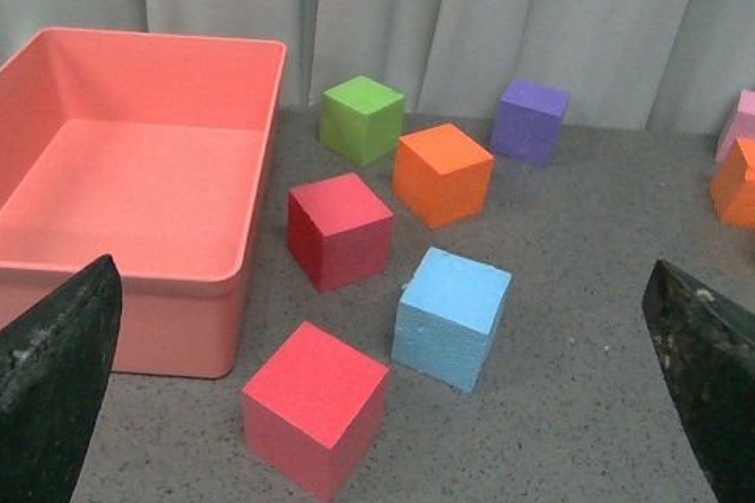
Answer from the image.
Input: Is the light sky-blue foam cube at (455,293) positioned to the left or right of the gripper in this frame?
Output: right
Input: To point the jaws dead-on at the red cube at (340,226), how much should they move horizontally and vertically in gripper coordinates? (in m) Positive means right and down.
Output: [0.005, 0.198]
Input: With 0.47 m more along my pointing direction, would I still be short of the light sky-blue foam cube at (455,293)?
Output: nope
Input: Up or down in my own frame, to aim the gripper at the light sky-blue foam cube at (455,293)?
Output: down
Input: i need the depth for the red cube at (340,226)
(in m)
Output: 0.455
